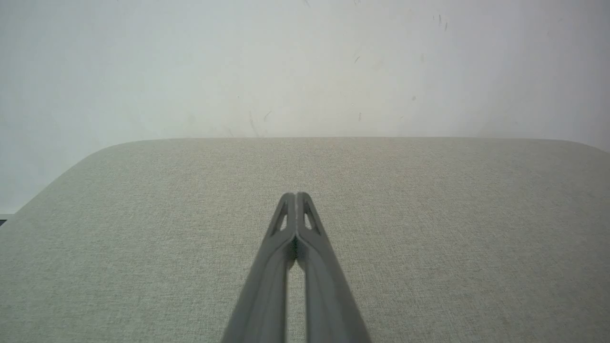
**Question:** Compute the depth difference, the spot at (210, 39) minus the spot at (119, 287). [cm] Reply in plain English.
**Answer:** The range offset of the spot at (210, 39) beyond the spot at (119, 287) is 28.8 cm.

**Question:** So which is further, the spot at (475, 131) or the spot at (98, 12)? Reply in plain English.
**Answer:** For the spot at (475, 131) versus the spot at (98, 12), the deeper object is the spot at (475, 131).

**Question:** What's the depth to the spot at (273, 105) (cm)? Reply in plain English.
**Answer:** The camera depth at the spot at (273, 105) is 56.3 cm.

